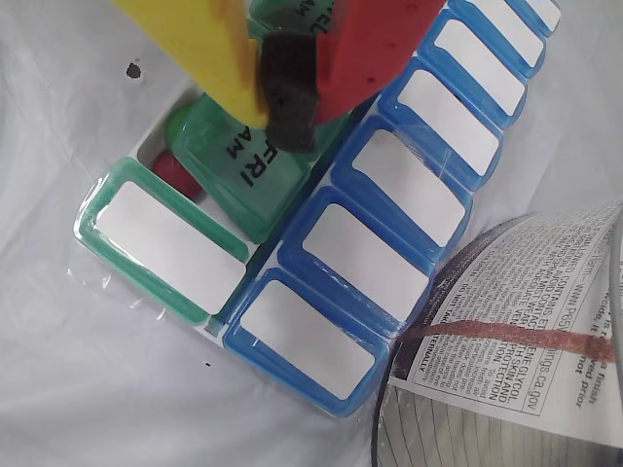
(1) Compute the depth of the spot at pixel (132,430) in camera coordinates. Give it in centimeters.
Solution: 14.6 cm.
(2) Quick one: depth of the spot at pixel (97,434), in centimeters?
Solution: 14.2 cm.
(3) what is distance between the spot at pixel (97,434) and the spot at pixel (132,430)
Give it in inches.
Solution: 0.8 in.
